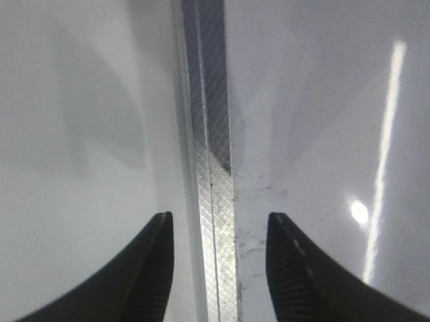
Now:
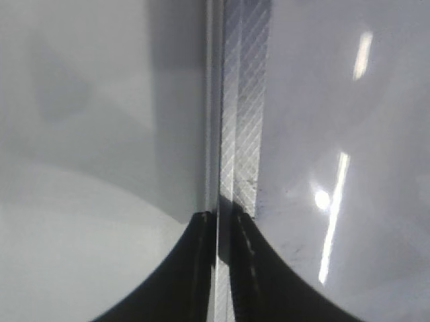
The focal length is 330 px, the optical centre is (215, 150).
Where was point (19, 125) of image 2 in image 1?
[42, 125]
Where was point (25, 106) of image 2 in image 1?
[46, 110]
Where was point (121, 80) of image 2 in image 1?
[117, 88]
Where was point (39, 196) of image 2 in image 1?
[58, 181]
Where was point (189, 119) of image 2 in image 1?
[174, 118]
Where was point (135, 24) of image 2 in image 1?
[125, 44]
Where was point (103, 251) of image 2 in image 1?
[110, 229]
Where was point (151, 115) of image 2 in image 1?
[143, 115]
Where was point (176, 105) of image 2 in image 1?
[162, 106]
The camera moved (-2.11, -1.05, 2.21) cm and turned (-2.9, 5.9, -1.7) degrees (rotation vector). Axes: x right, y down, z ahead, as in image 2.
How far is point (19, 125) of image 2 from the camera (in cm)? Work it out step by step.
Match in image 1: (42, 125)
Lens distortion: small
Without the rotation = (42, 125) rotated by (2.9, -5.9, 1.7) degrees = (-4, 100)
Disparity in y = 100 - 125 = -25 px
Pixels from centre = 100 - 150 = -50 px
Depth = (focal length * move down - pixels from centre * move ahead) / disparity = (330 * (-1.05) - (-50) * 2.21) / (-25) = (-346.5 - (-110.5)) / (-25) = -236 / (-25) = 9.4 cm
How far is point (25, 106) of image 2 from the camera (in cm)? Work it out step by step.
Match in image 1: (46, 110)
Lens distortion: small
Without the rotation = (46, 110) rotated by (2.9, -5.9, 1.7) degrees = (1, 84)
Disparity in x = 1 - 25 = -24 px
Pixels from centre = 1 - 215 = -214 px
Depth = (focal length * move right - pixels from centre * move ahead) / disparity = (330 * (-2.11) - (-214) * 2.21) / (-24) = (-696.3 - (-472.94)) / (-24) = -223.36 / (-24) = 9.3 cm
